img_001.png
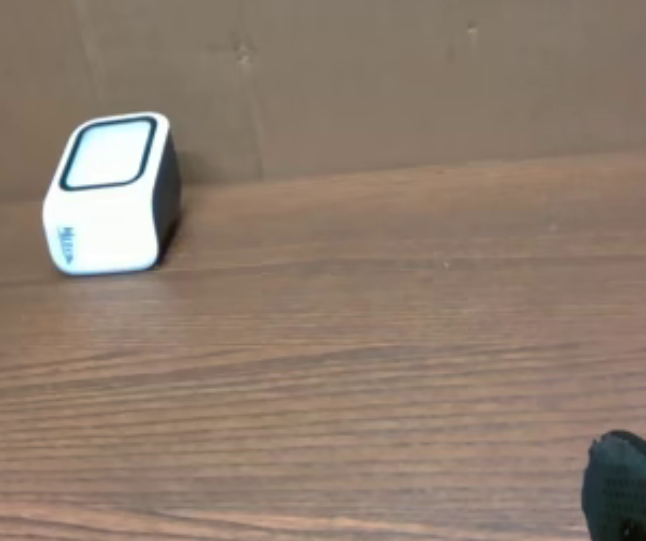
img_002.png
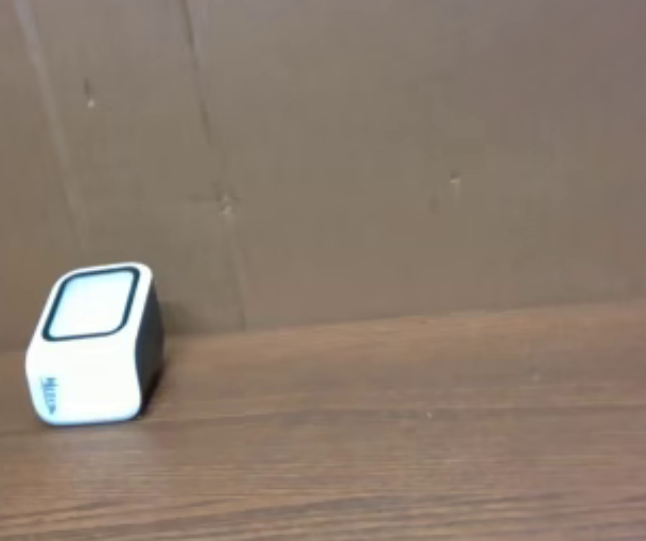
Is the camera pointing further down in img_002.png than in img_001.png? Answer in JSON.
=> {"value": "no"}
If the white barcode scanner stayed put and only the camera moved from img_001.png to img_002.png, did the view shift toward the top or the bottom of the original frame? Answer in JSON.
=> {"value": "the top"}
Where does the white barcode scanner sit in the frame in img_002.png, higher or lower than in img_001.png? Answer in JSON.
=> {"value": "lower"}
